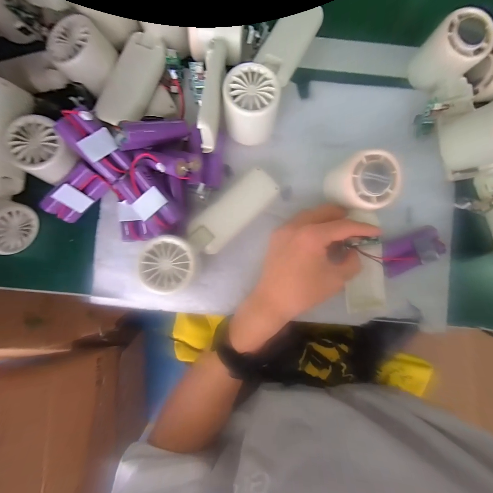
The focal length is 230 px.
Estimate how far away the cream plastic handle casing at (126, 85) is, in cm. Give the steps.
Edges: (156, 37), (111, 125)
Physical span ≈ 10.0 cm
Span in pixels = √((156 - 111)² + (125 - 37)²) = 99 px
Depth = focal length · physical span / span in pixels = 230 · 10.0 / 99 = 23.2 cm
